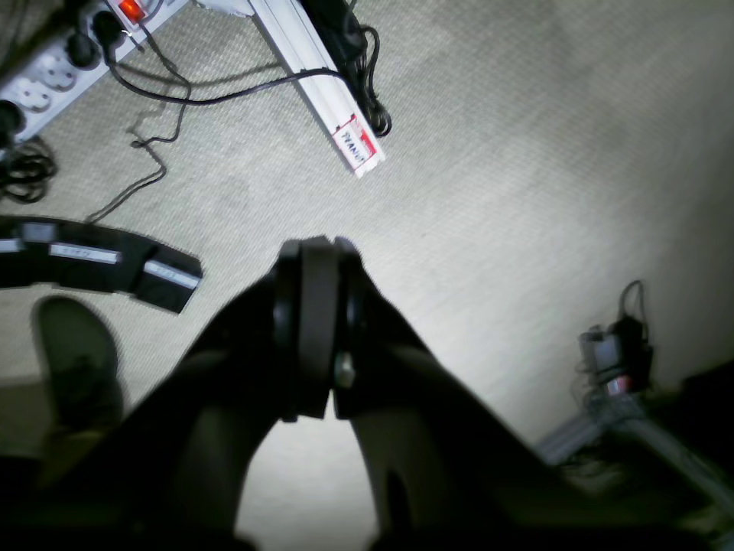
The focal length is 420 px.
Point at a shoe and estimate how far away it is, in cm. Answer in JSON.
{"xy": [77, 345], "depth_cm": 79.2}
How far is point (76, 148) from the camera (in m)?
0.663
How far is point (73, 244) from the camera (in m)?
0.713
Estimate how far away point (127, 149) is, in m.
0.683
